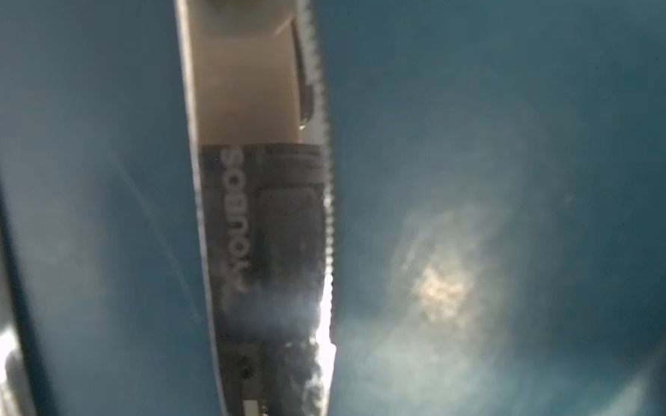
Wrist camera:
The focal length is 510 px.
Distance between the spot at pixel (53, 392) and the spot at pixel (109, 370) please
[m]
0.009
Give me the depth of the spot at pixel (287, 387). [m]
0.070
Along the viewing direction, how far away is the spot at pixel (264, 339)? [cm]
6.6
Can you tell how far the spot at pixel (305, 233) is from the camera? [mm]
61
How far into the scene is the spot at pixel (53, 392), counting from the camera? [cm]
6.6
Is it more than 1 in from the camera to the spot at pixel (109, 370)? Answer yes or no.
yes
